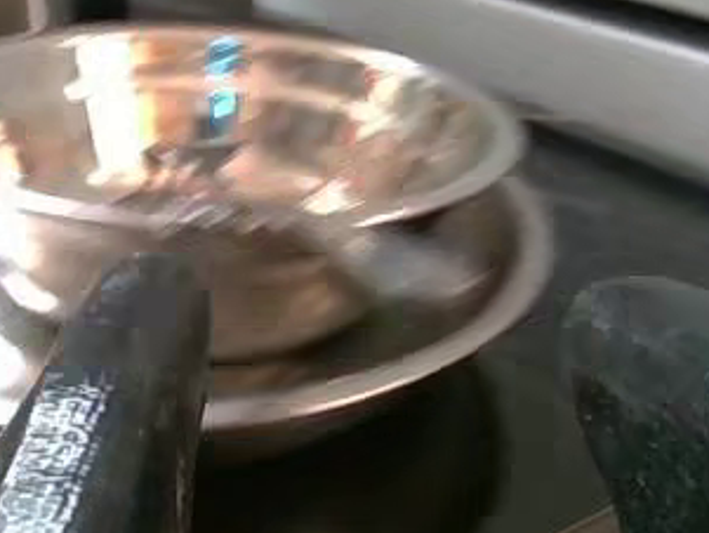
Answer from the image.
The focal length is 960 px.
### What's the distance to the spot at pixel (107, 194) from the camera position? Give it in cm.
25.3 cm.

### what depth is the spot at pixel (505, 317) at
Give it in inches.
7.3 in.

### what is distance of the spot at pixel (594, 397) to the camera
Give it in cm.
9.4 cm.

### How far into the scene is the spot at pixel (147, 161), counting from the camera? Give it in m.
0.261 m.

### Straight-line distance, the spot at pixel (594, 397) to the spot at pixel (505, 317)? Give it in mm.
92 mm.

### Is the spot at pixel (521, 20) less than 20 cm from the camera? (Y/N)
N.

